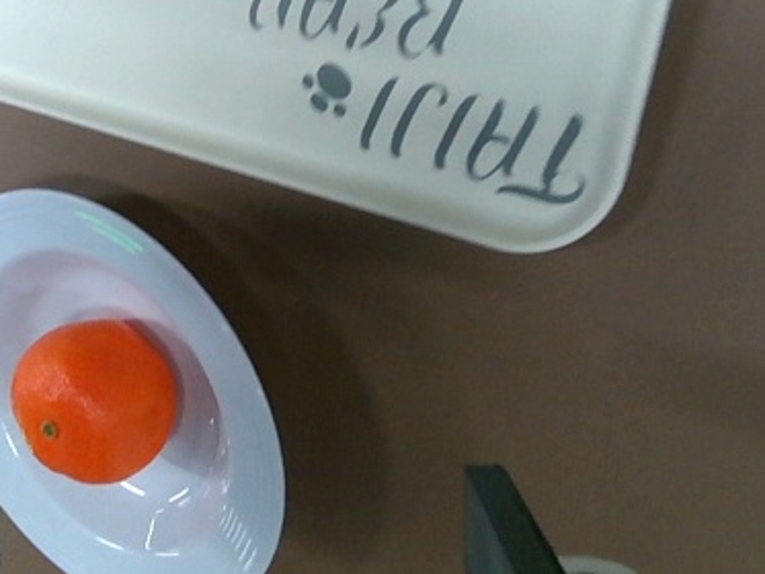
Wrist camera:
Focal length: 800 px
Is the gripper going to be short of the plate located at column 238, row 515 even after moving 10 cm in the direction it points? Yes.
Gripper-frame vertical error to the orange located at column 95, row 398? Down by 5.0 cm.
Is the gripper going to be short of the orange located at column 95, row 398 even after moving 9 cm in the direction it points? Yes.
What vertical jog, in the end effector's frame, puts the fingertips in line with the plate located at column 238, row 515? Down by 10.3 cm.
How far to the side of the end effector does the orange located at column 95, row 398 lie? Left by 6.8 cm.
